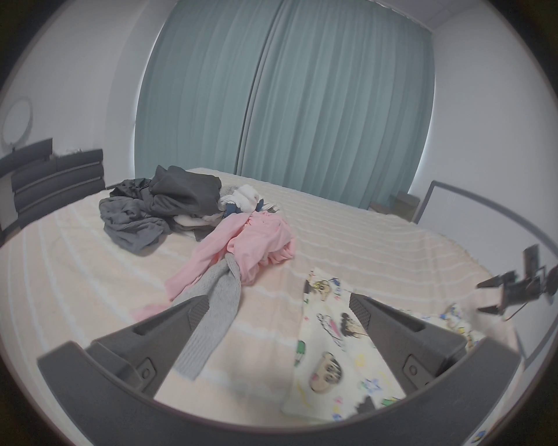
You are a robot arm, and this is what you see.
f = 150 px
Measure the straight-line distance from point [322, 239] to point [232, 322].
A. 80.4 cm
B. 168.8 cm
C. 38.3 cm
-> C. 38.3 cm
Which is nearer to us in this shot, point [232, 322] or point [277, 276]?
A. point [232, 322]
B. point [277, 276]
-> A. point [232, 322]
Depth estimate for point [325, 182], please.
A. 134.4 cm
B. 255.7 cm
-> A. 134.4 cm
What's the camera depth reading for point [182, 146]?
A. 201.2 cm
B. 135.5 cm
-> B. 135.5 cm
